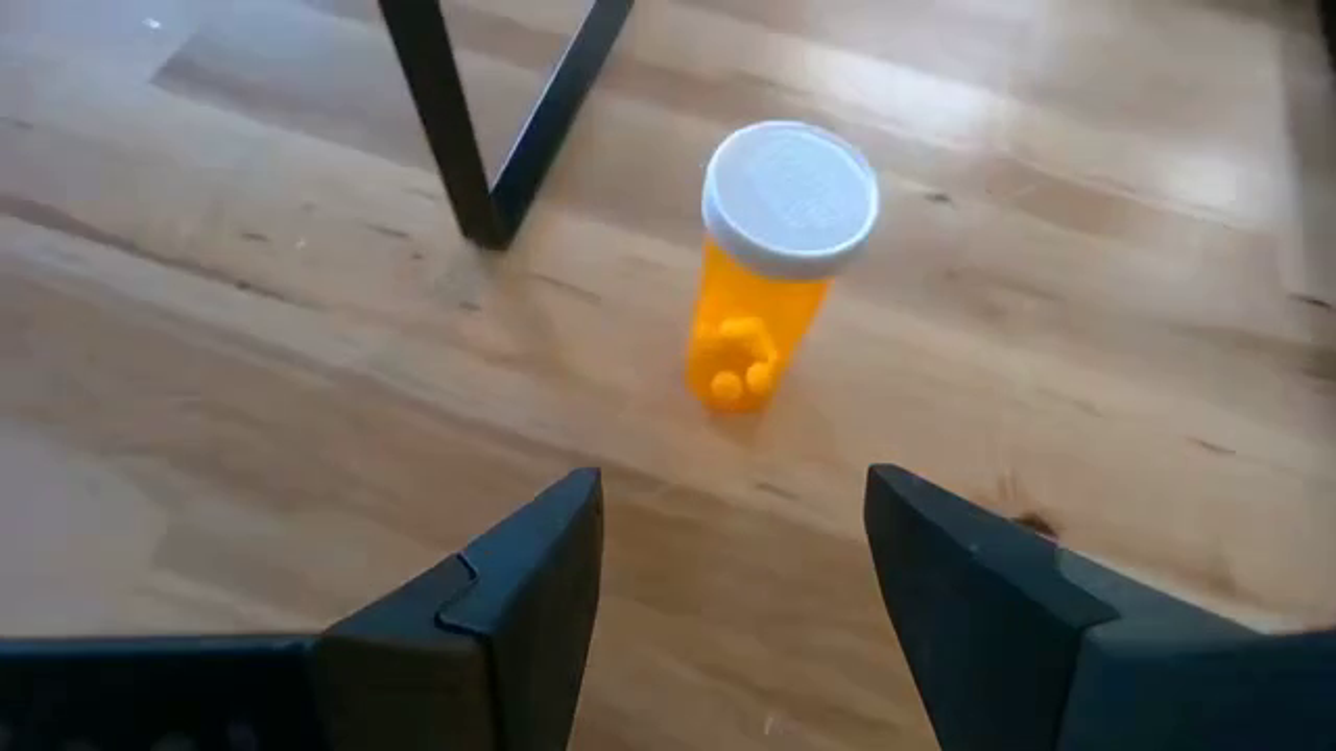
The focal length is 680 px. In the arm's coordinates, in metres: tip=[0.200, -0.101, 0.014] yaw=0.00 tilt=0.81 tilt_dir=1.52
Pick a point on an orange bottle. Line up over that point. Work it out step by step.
Orange bottle: at (767, 282)
Going straight down, the gripper lands at: (726, 534)
Offset right in the picture ≈ 0.001 m
Offset up in the picture ≈ 0.026 m
Picture right, in the arm's axes = (cos(yaw), sin(yaw)) = (cos(0.00), sin(0.00)) = (1.000, 0.000)
Picture up, in the arm's axes = (-sin(yaw), cos(yaw)) = (0.000, 1.000)
Move = offset right * picture right + offset up * picture up = 0.001 * (1.000, 0.000) + 0.026 * (0.000, 1.000) = (0.001, 0.026) m
New position = tip + move = (0.200, -0.101) + (0.001, 0.026) = (0.201, -0.075) m
Distance to move = sqrt(0.001^2 + 0.026^2) = 0.026 m
Lined up already (within 0.02 m)? 0.026 >= 0.02, so no
